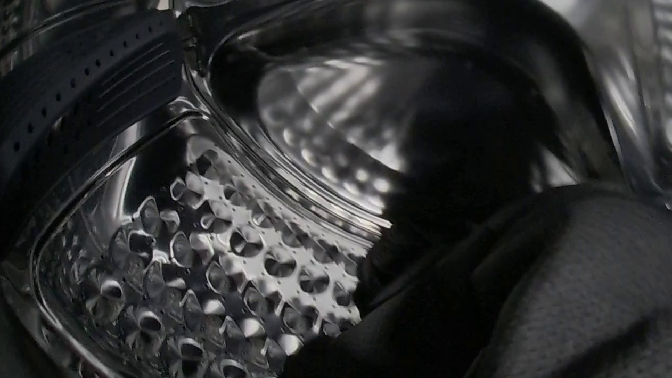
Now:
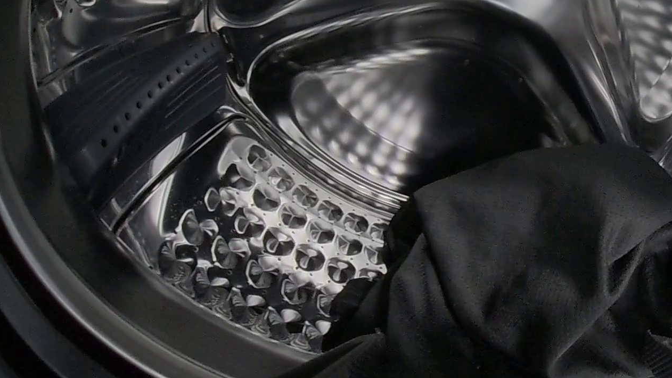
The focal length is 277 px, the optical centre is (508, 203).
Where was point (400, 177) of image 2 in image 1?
[382, 196]
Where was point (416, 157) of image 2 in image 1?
[402, 174]
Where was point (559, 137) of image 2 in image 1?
[571, 160]
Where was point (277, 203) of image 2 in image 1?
[228, 223]
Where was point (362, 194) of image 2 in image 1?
[335, 216]
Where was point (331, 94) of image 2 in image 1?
[305, 92]
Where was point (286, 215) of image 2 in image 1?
[237, 240]
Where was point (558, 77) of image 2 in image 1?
[576, 91]
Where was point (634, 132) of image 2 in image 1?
[658, 163]
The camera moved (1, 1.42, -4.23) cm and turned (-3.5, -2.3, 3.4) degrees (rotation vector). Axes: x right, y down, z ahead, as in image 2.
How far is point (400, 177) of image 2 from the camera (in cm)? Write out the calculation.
In image 1: (382, 196)
Lens distortion: too large to triangulate
Depth ≈ 27.3 cm
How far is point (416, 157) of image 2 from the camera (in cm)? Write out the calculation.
In image 1: (402, 174)
Lens distortion: small
Without the rotation = (402, 174) rotated by (3.5, 2.3, -3.4) degrees = (412, 163)
Disparity in y = 163 − 157 = 6 px, too small to triangulate
Depth ≈ 26.1 cm
